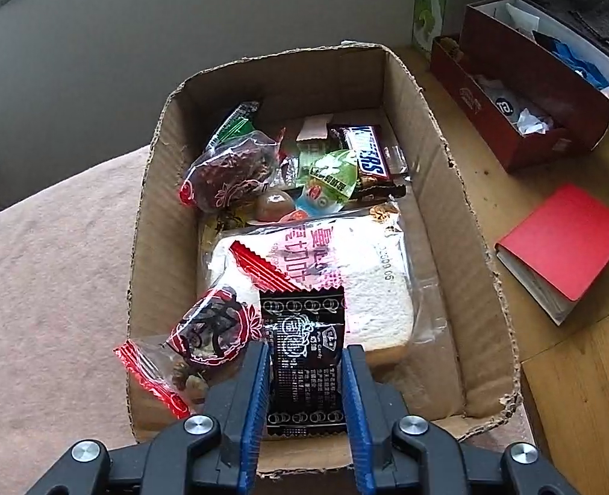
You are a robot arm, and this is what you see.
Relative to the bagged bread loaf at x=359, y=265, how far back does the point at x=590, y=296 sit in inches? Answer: 9.8 inches.
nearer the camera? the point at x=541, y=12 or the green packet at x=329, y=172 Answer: The green packet at x=329, y=172.
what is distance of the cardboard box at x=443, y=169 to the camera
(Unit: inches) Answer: 7.7 inches.
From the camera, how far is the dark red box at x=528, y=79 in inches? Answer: 19.4 inches.
